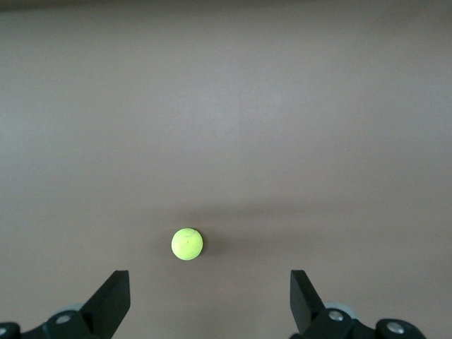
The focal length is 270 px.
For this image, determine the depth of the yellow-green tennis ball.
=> 57 cm
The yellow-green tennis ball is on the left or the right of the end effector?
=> left
